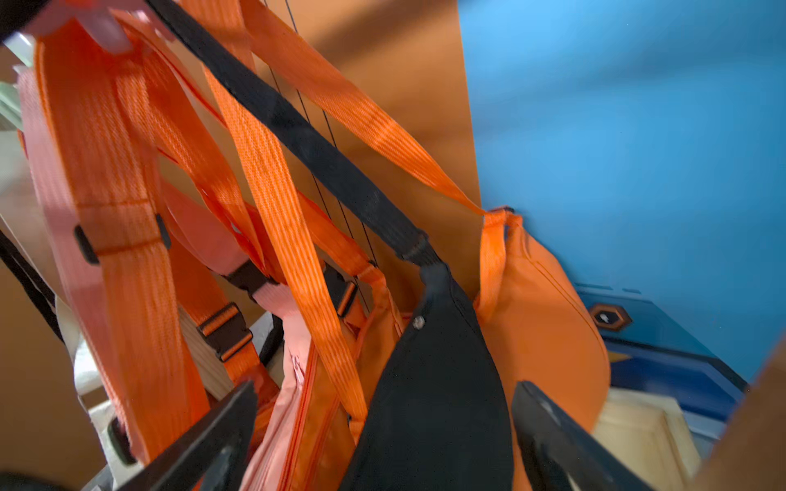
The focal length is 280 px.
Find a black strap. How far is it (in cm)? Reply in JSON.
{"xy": [337, 172], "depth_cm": 15.9}
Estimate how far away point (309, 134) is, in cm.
14.4
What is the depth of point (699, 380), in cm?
32.2
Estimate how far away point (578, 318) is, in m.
0.289
